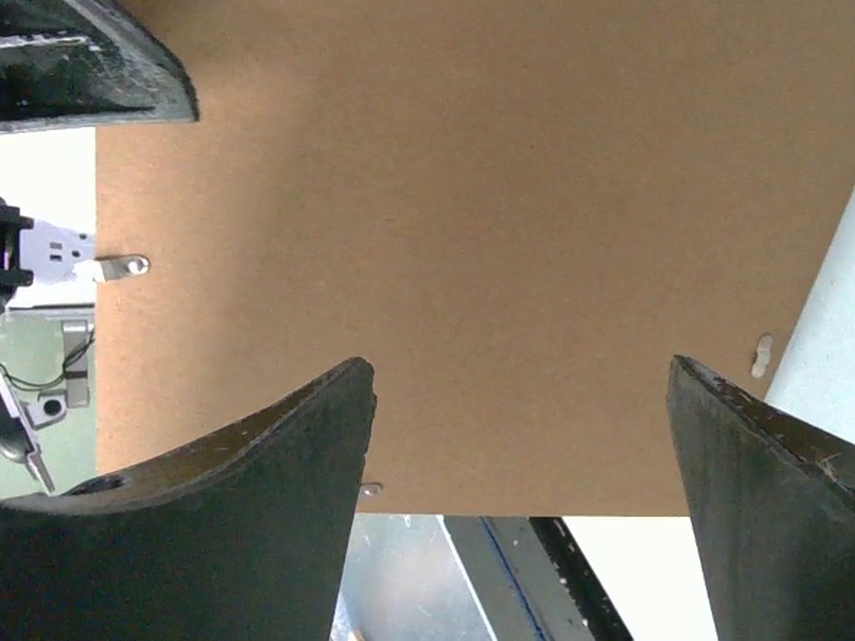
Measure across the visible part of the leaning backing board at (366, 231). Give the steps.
Real span ≈ 30.5 cm
Edge pixels: (98, 231), (832, 231)
Apparent span = 832 − 98 = 734 px
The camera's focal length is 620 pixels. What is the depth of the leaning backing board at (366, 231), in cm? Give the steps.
Depth = focal length × real span / apparent span = 620 × 30.5 / 734 = 25.8 cm
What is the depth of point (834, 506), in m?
0.07
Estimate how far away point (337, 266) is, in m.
0.24
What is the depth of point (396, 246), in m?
0.24
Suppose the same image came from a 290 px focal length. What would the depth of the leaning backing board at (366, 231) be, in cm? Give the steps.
Depth = focal length × real span / apparent span = 290 × 30.5 / 734 = 12.1 cm
